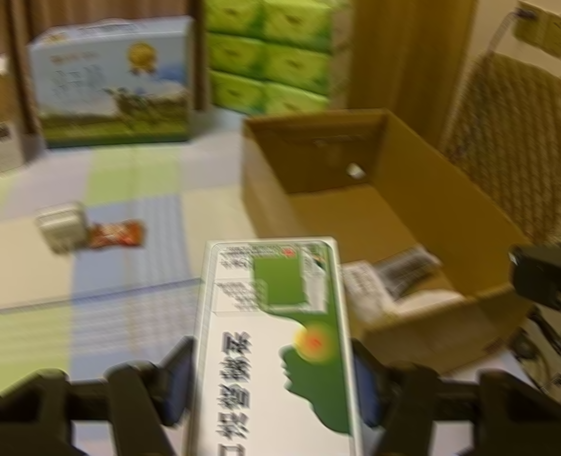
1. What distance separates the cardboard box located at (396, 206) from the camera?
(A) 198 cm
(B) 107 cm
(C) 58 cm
C
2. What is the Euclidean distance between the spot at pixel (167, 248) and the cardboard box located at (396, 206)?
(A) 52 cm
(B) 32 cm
B
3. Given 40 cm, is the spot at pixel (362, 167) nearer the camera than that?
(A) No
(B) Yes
A
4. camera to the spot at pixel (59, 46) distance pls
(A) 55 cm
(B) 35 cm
A
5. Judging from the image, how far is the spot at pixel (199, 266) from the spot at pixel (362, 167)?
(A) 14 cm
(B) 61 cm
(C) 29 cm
C
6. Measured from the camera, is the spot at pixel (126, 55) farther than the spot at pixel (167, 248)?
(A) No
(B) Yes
B
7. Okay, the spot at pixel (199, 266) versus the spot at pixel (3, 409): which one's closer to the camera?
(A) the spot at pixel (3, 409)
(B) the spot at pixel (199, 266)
A
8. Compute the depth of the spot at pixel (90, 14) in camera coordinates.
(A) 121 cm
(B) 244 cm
A
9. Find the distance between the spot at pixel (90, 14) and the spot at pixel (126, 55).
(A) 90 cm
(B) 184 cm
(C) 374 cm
A
